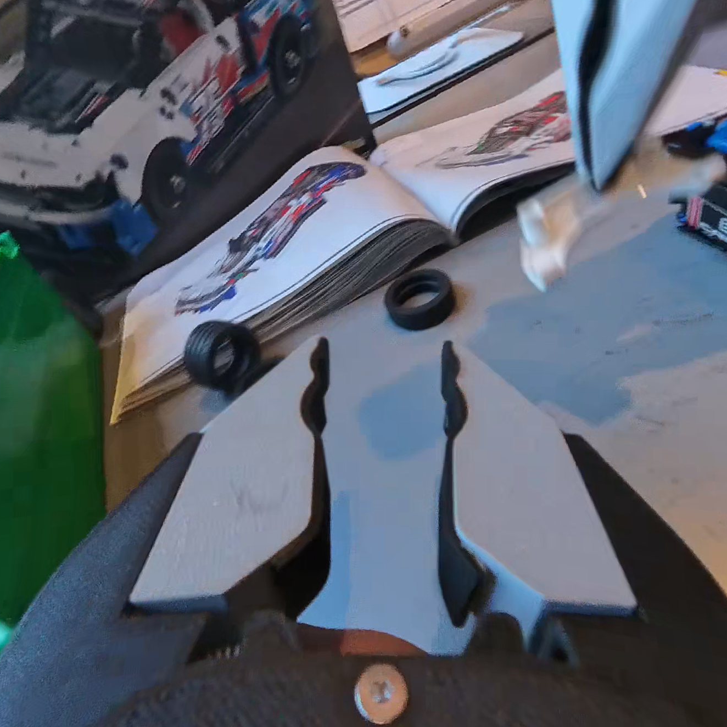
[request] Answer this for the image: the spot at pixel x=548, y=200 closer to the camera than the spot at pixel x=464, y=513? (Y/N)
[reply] N
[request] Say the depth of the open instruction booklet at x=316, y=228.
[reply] about 12.8 inches
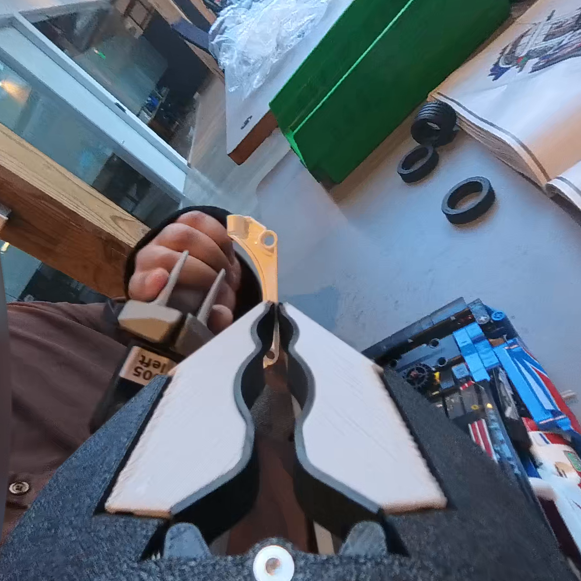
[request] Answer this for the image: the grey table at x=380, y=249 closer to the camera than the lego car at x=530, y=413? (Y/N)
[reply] N
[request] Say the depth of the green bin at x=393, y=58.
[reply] about 18.5 inches
